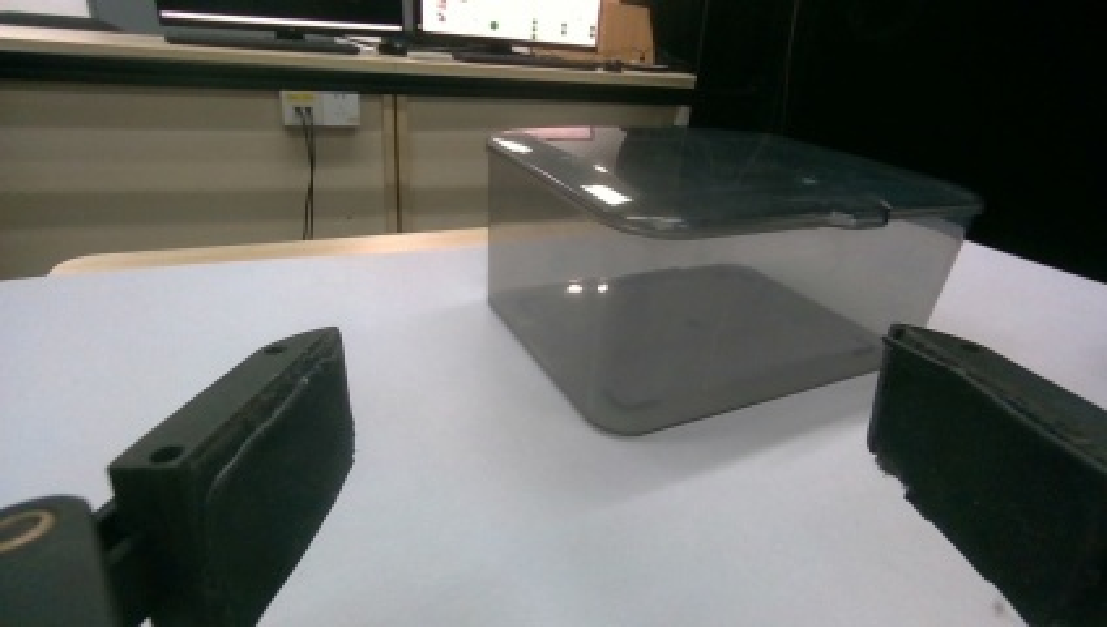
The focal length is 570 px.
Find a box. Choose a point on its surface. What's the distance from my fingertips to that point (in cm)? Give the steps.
Where the fingertips would meet: pixel (602, 351), depth ≈ 11.4 cm
Box: pixel (714, 273), depth ≈ 23.0 cm
Ahead = object depth − fingertip depth = 23.0 − 11.4 = 11.6 cm
Right of the fingertips ≈ 5.5 cm
Down from the fingertips ≈ -2.4 cm
Straight-line distance = √(ahead² + right² + down²) = √(11.6² + 5.5² + (-2.4)²) = 13.1 cm
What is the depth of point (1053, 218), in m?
1.013
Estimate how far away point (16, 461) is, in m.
0.214
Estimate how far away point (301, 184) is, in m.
1.369
